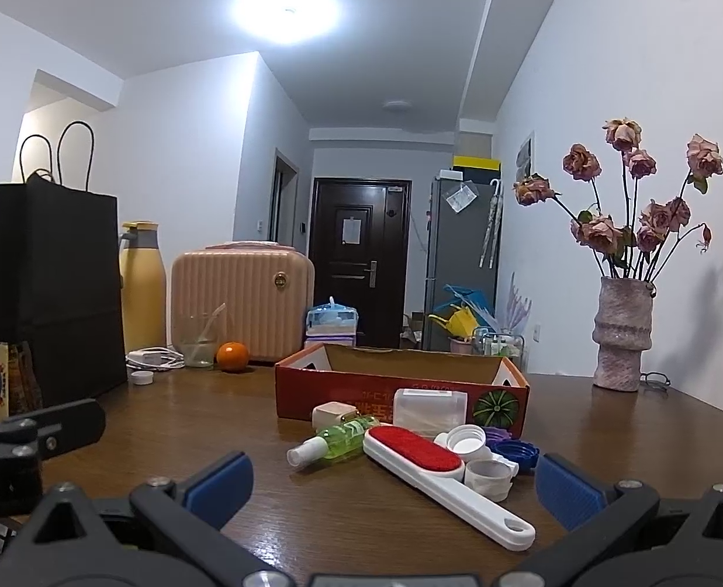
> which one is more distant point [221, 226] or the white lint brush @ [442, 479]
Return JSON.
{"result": "point [221, 226]"}
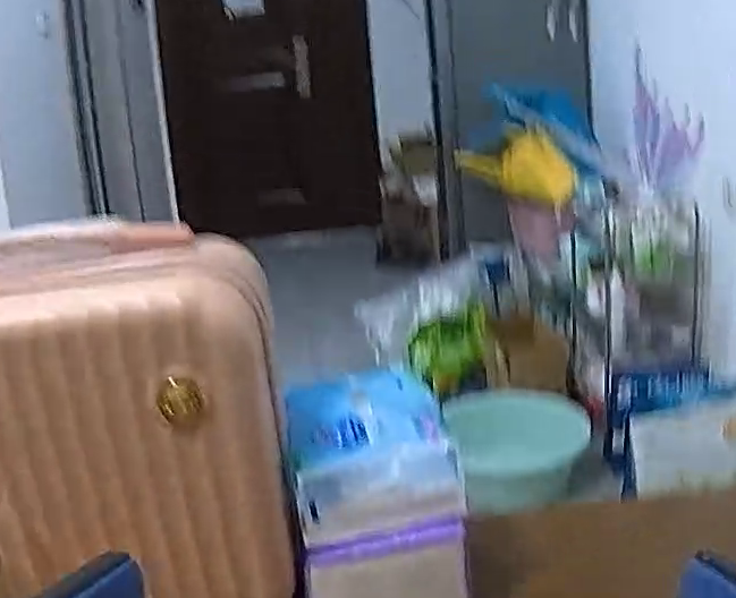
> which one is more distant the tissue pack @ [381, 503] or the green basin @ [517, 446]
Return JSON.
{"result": "green basin"}
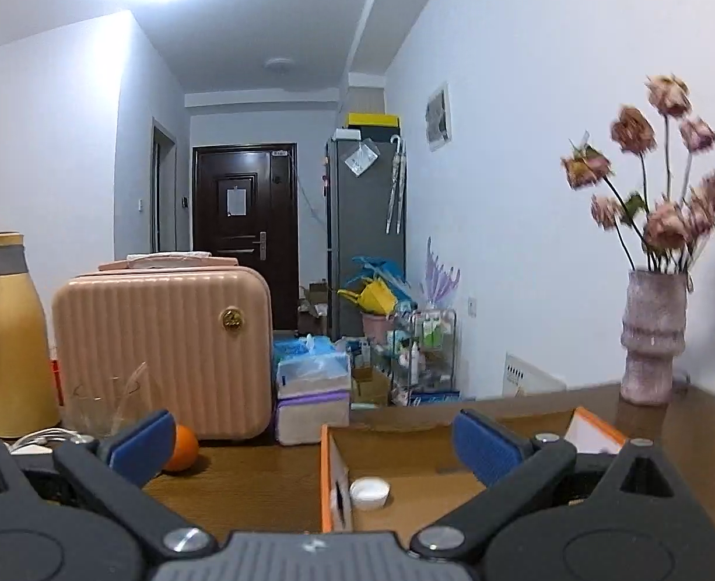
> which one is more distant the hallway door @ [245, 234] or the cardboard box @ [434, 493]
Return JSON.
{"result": "hallway door"}
